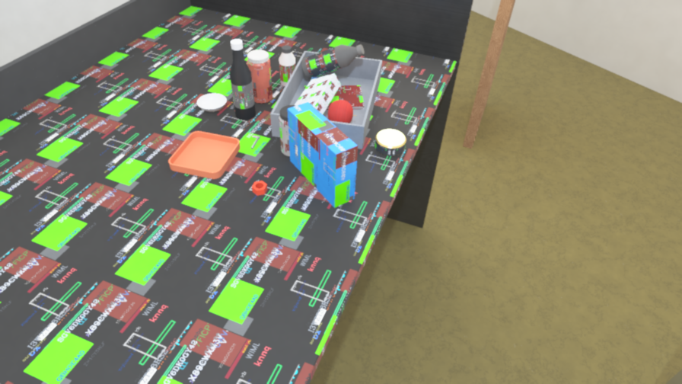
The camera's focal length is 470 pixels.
The jar at column 260, row 75 is how far from the camera?
=> 1.39 m.
The can at column 390, row 142 is how far from the camera?
=> 1.27 m.
The spot at pixel column 258, row 180 is how far from the camera?
=> 1.20 m.
